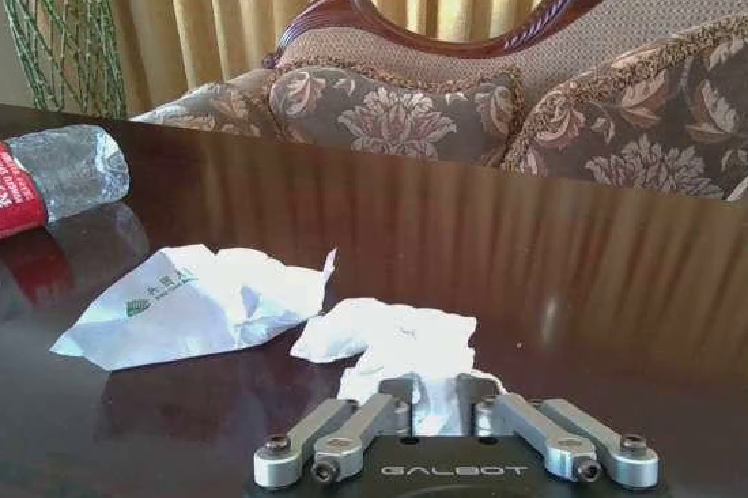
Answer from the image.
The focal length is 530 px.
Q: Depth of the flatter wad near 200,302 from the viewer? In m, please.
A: 0.251 m
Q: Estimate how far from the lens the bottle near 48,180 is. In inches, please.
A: 13.9 in
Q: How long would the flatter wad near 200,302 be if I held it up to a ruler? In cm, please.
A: 13.0 cm
